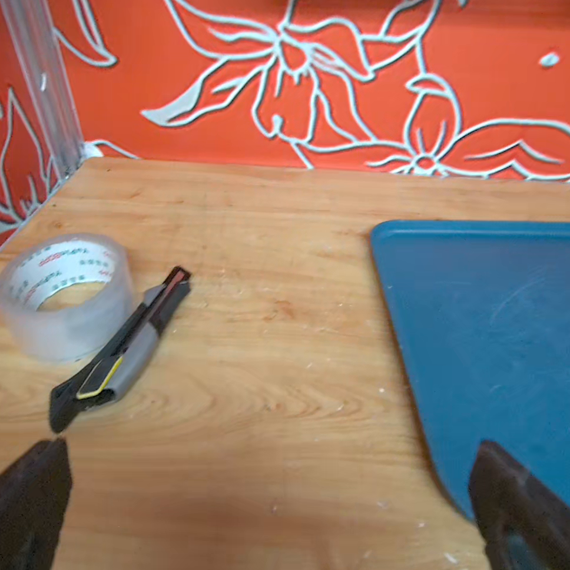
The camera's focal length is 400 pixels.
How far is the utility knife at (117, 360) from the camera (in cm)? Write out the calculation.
Physical size ≈ 13.9 cm
Edge pixels: (52, 430), (190, 285)
Apparent size = sqrt((190 - 52)^2 + (430 - 285)^2) = 200 px
Distance = focal length * physical size / apparent size = 400 * 13.9 / 200 = 27.8 cm
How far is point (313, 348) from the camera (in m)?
0.30
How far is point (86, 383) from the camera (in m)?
0.25
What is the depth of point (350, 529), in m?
0.21
